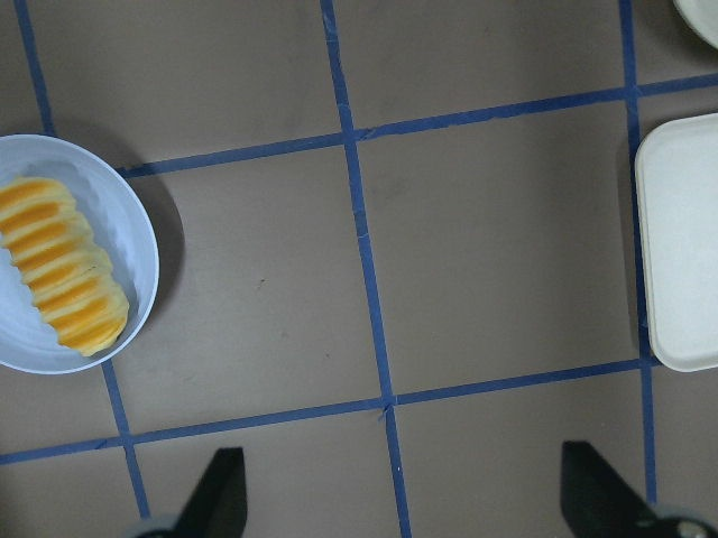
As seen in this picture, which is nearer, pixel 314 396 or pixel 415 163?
pixel 415 163

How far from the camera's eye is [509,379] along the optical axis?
1.567 feet

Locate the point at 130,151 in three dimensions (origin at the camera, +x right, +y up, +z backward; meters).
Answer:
(-0.199, 0.096, -0.438)

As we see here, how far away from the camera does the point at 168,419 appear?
481mm

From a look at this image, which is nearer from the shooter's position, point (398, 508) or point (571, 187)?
point (571, 187)

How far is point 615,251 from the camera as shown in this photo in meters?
0.457

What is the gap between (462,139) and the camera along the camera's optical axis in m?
0.438

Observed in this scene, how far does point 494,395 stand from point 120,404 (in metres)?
0.345

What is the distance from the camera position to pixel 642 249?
455mm

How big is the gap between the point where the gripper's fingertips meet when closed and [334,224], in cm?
30.8

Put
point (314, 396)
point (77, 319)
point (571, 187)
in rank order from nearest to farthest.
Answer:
point (77, 319) < point (571, 187) < point (314, 396)

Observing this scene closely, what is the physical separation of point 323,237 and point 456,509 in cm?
29.4

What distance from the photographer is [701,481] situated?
49.9 centimetres

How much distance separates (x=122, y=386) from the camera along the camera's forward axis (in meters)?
0.475

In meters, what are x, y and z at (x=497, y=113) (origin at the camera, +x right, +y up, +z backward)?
(0.111, 0.127, -0.435)

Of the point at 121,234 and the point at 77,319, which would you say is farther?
the point at 121,234

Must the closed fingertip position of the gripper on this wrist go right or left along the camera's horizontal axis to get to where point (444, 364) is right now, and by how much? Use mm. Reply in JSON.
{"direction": "right", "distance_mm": 61}

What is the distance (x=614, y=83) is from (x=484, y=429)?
0.326m

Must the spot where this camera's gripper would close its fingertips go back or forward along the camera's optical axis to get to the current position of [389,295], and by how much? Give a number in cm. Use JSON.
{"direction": "forward", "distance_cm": 30.2}

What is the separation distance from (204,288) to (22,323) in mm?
166

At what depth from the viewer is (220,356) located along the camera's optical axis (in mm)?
471

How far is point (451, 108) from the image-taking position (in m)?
0.434

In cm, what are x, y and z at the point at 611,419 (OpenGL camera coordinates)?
(23.1, -14.5, -48.6)

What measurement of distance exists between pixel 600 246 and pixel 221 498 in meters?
0.419

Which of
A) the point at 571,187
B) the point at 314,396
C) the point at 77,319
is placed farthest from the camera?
the point at 314,396

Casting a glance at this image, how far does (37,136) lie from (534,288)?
0.432 metres

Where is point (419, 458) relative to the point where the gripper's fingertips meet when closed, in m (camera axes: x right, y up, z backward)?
(0.040, -0.124, -0.331)
